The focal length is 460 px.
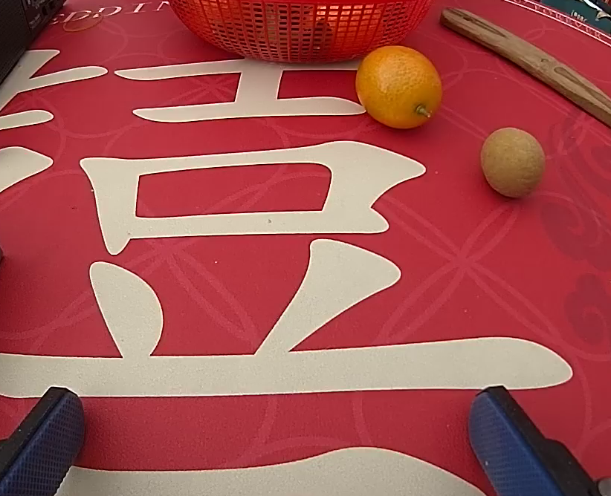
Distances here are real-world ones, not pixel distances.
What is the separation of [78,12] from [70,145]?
16.5 centimetres

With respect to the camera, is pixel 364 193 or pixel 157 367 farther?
pixel 364 193

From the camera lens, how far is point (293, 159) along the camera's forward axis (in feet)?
0.548

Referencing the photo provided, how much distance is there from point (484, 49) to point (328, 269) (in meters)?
0.190

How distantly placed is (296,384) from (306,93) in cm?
13.1

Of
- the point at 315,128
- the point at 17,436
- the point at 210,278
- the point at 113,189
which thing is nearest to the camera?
the point at 17,436

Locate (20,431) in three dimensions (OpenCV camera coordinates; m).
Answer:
(-0.059, 0.038, 0.076)

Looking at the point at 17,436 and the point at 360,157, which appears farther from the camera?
the point at 360,157

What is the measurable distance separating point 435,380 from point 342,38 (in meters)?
0.148

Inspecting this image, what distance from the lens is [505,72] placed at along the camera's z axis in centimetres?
22.4

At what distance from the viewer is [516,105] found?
204mm

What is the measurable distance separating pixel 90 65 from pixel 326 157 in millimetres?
144

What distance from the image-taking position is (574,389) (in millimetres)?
116

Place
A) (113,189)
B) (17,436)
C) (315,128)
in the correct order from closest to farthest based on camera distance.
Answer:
(17,436) < (113,189) < (315,128)

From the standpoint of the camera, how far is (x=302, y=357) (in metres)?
0.120

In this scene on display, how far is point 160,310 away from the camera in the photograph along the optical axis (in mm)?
126

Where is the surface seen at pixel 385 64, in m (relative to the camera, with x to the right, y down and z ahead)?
(0.031, -0.070, 0.162)

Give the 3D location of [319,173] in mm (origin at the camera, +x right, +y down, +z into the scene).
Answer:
(5, -27, 163)

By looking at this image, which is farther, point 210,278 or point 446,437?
point 210,278

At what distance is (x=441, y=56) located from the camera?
0.227m

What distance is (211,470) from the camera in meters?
0.100

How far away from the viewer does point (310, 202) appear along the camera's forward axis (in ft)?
0.505

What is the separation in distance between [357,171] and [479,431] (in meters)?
0.100
